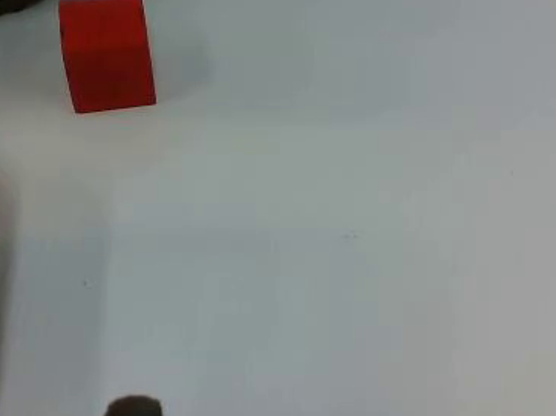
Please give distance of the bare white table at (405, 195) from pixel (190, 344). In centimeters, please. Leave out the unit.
14.7
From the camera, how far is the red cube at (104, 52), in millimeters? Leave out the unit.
518
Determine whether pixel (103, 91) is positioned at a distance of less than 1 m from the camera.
Yep.
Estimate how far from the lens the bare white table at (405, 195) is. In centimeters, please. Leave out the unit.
51.1
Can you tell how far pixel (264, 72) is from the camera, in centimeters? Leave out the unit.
57.4
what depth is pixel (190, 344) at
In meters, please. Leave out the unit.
0.449
